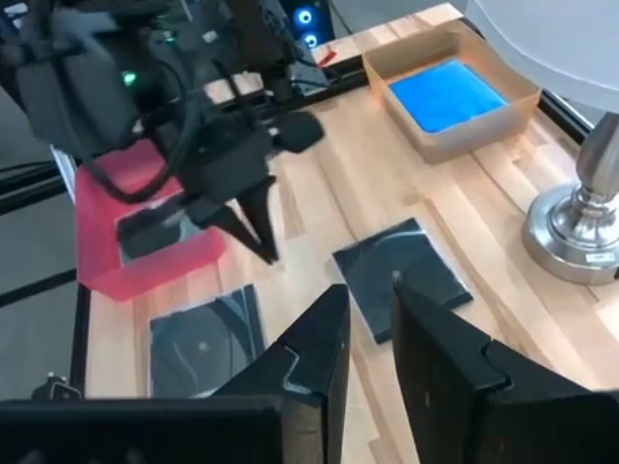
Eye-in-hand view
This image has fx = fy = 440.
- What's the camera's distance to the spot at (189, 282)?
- 0.610 metres
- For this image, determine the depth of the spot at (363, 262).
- 0.561 metres
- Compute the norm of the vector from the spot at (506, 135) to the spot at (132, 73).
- 0.543 metres
